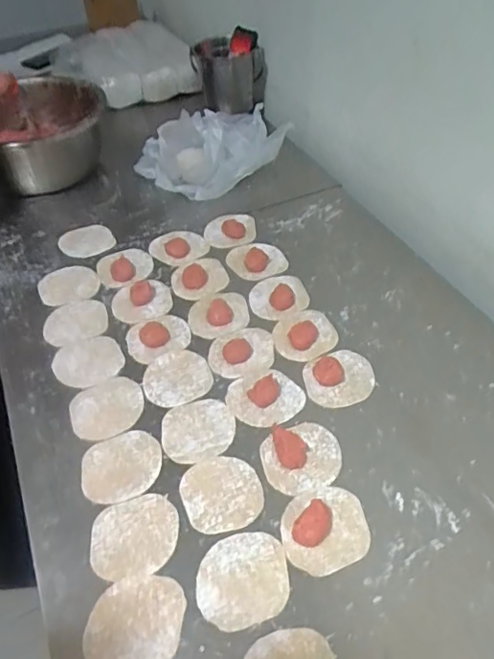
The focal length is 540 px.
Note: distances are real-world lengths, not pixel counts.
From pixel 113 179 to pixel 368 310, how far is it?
0.560m

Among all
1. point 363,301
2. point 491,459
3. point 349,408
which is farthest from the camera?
point 363,301

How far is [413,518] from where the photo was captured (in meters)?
0.534

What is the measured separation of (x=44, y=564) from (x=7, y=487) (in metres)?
0.621

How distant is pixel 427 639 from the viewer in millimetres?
463

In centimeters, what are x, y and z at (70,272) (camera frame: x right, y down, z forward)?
(-27.2, -8.8, 82.8)

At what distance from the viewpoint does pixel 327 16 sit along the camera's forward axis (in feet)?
3.672

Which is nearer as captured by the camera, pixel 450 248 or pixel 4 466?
pixel 450 248

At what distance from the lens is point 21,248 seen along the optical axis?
0.903 m

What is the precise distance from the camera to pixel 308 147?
101.5 centimetres

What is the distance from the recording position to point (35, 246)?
93.1 centimetres

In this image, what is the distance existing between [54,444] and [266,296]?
0.345 meters

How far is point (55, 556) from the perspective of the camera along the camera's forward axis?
1.727 ft

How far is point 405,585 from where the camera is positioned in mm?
492

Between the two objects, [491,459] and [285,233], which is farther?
[285,233]

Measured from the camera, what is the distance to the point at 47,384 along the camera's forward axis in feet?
2.227

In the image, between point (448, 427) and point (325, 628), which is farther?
point (448, 427)

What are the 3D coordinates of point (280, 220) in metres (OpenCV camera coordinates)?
(0.055, -0.180, 0.890)

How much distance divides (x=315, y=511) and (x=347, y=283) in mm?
367

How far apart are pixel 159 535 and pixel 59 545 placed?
9.8 cm

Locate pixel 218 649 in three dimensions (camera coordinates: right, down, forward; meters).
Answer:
(-0.024, 0.274, 0.463)

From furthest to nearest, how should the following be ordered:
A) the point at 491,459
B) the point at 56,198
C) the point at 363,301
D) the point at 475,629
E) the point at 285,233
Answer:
the point at 56,198 → the point at 285,233 → the point at 363,301 → the point at 491,459 → the point at 475,629

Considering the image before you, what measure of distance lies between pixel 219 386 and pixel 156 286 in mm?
215
